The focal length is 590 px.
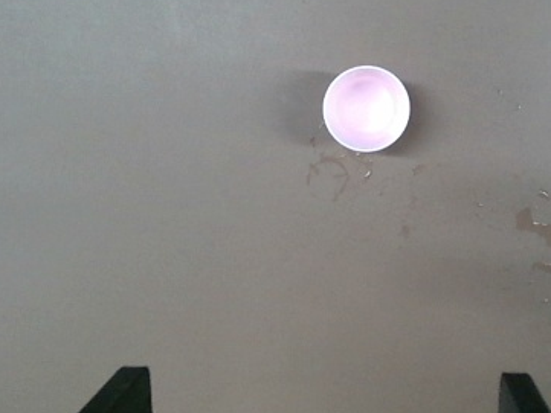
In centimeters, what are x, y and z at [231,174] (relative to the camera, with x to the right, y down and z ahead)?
(-4.4, -3.4, 63.0)

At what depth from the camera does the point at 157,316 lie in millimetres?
674

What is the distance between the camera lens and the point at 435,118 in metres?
0.588

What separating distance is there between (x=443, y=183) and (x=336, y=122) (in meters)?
0.143

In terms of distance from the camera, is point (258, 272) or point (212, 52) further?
point (258, 272)

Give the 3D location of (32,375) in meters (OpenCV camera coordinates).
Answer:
(-0.266, 0.187, 0.708)

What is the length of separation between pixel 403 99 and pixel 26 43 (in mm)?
387

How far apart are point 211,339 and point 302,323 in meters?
0.102

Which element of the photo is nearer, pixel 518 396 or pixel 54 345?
pixel 518 396

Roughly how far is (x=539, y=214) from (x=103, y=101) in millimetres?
469

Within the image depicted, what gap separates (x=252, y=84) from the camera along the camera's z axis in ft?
1.997

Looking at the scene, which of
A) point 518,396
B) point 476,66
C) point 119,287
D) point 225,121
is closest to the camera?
point 518,396

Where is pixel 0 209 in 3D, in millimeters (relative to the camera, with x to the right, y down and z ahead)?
(-287, 2, 673)

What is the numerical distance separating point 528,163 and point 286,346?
0.327 meters

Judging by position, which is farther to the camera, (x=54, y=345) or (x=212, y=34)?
(x=54, y=345)

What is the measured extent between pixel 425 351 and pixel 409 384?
1.69 inches

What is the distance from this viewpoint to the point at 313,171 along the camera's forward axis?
61.8 cm

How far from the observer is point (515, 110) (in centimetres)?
57.5

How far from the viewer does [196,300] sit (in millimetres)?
664

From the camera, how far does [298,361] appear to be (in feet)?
2.172

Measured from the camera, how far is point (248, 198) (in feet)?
2.078

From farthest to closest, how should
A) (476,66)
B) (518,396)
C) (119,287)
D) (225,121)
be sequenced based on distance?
(119,287)
(225,121)
(476,66)
(518,396)

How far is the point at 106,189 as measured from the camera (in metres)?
0.653
